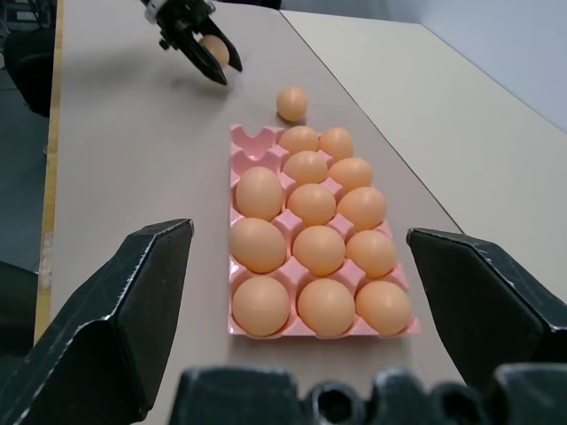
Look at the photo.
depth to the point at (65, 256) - 260mm
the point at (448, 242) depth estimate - 83mm
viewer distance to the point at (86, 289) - 62mm
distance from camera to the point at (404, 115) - 514mm
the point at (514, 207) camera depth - 409mm
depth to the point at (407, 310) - 242mm
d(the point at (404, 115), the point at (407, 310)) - 356mm
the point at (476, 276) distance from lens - 71mm
